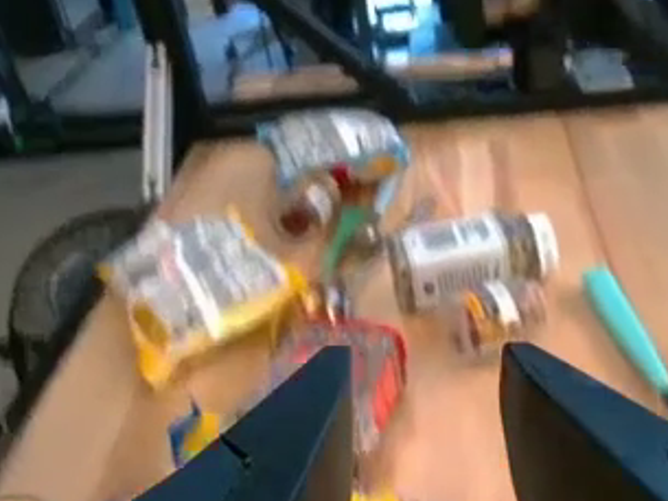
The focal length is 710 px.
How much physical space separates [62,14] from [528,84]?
3815mm

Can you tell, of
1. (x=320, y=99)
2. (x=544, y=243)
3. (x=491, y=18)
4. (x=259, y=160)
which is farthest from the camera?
(x=320, y=99)

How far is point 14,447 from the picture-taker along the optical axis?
1.404 ft

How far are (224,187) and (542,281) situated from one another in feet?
1.068

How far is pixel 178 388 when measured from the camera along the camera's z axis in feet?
1.472

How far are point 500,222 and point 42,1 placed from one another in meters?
4.013

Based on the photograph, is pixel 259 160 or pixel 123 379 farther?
pixel 259 160

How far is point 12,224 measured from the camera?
255.0 centimetres

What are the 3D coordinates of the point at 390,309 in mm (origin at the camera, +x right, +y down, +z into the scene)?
(39, 40, 480)

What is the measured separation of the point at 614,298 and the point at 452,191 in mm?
198

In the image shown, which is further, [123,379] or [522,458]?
[123,379]

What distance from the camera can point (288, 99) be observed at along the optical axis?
0.769 meters

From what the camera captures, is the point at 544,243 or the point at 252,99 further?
the point at 252,99

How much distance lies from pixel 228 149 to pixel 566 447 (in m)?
0.680

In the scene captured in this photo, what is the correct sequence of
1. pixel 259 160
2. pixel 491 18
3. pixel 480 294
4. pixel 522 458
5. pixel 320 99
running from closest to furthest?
pixel 522 458, pixel 491 18, pixel 480 294, pixel 259 160, pixel 320 99

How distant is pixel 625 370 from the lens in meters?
0.401

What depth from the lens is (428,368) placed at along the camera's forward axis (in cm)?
42.9

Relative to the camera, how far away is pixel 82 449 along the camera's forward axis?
0.420 meters

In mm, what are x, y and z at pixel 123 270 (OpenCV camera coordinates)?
(-144, 14, 499)

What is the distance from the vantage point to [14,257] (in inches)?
92.62

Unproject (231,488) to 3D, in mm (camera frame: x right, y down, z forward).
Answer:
(-9, 21, 64)

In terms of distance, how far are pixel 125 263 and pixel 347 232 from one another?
166 millimetres

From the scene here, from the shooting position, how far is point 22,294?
135.4 cm
